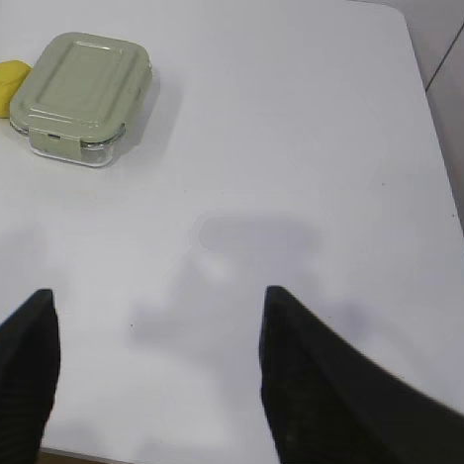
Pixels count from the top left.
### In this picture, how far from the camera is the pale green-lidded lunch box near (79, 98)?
42.7 centimeters

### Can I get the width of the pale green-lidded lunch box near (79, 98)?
10.5 centimeters

